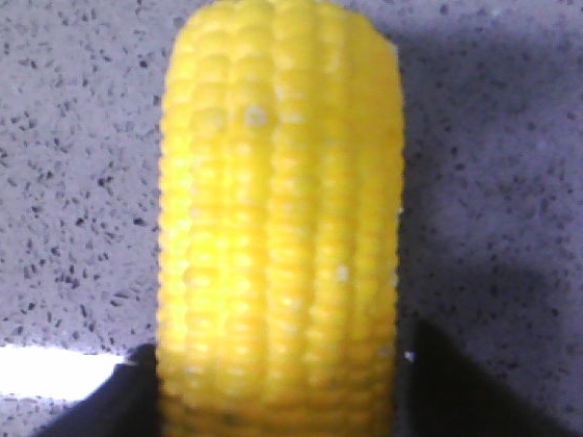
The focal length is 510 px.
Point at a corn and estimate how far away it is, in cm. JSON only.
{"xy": [282, 165], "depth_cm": 8.8}
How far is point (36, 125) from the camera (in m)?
0.14
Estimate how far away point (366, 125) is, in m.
0.09
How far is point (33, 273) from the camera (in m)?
0.14
